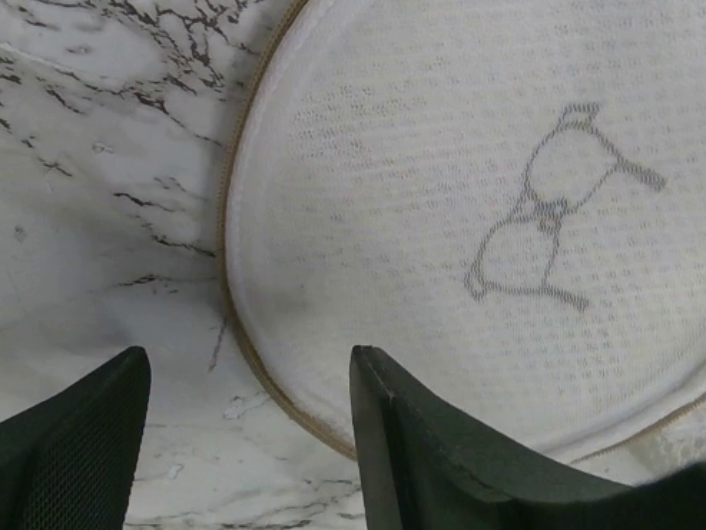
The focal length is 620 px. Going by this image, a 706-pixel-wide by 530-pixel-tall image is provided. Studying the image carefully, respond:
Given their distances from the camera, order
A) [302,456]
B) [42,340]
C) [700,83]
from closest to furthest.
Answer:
[42,340] < [700,83] < [302,456]

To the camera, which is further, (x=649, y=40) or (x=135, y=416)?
(x=649, y=40)

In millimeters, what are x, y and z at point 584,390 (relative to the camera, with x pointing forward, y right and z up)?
(193, 68, -38)

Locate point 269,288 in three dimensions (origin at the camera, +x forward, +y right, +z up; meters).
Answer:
(0.159, -0.022, -0.006)

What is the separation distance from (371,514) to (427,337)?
0.07 metres

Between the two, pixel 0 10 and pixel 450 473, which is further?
pixel 0 10

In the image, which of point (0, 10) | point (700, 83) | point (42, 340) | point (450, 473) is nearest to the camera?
point (450, 473)

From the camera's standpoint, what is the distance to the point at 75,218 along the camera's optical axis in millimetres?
133

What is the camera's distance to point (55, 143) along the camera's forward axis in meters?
0.12

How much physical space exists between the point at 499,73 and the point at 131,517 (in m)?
0.16

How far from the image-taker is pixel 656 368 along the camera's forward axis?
19.2 centimetres

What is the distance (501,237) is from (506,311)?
0.02 metres

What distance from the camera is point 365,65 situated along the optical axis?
143 millimetres

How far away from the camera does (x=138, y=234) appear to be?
0.14m

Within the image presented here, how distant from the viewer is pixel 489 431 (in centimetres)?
9.4

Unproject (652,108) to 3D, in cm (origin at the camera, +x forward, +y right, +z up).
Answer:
(16.5, 7.4, 3.9)

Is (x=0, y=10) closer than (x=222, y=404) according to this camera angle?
Yes

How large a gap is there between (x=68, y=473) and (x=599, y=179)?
0.14m

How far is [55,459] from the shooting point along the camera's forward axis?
8.0 centimetres

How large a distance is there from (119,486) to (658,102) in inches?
6.08

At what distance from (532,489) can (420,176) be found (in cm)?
10.5

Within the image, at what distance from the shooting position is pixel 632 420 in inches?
7.72

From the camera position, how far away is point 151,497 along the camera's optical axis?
17.6 cm
